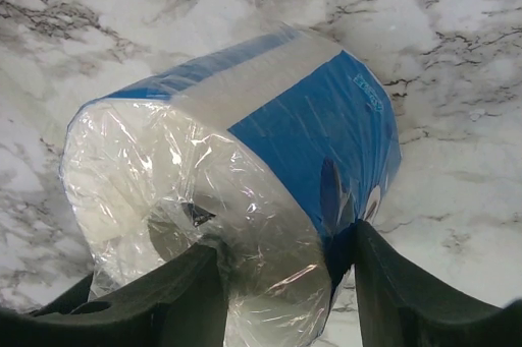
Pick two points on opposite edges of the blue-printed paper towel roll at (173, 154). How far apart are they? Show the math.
Physical size ≈ 9.2 cm
Edges: (80, 111), (345, 235)
Size in the image = √((345 − 80)² + (235 − 111)²) = 293 px
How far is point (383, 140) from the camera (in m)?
0.180
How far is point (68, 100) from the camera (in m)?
0.291
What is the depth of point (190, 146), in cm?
11.3
